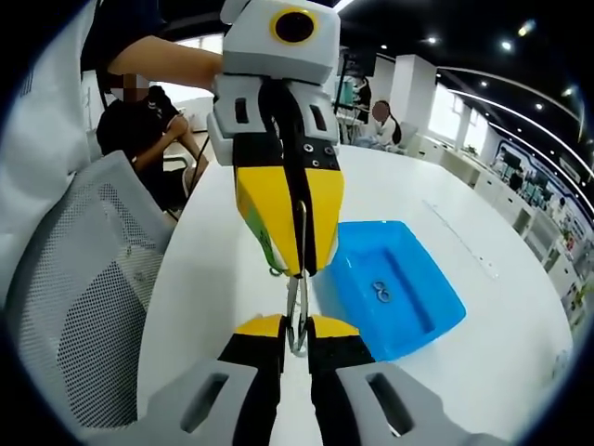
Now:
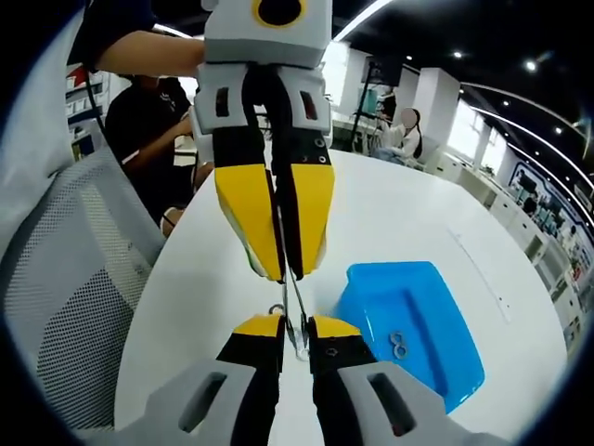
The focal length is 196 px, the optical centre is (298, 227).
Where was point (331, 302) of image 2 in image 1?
hidden
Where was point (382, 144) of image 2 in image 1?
[362, 133]
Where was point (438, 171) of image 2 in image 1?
[420, 154]
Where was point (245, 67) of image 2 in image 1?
moved
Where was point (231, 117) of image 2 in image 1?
moved
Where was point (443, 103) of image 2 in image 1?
[420, 88]
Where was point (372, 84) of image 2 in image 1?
[348, 76]
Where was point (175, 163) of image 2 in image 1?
[165, 168]
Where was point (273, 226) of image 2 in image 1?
moved
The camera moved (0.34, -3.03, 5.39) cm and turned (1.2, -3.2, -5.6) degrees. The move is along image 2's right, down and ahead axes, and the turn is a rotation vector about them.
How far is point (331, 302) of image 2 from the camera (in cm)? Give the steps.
In image 1: hidden, so can't triangulate
Depth by eye ≈ 20.4 cm
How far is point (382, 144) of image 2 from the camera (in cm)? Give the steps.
In image 1: (362, 133)
Lens distortion: too large to triangulate
Depth by eye ≈ 210.0 cm
